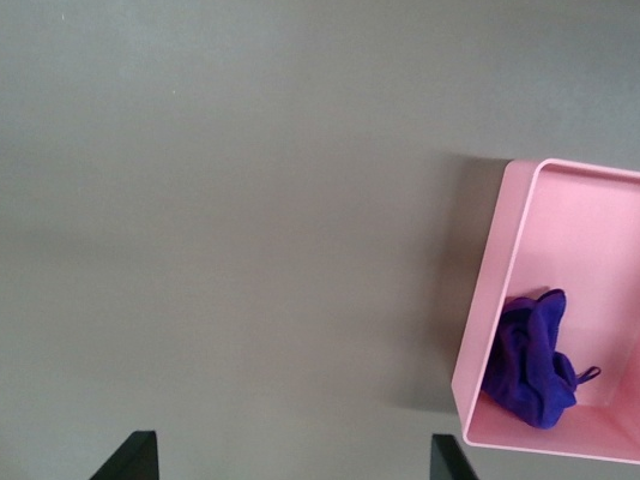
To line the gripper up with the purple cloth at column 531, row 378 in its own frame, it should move 24.3 centimeters right and 9.8 centimeters down.
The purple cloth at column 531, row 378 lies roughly 43.6 centimeters from the fingertips.
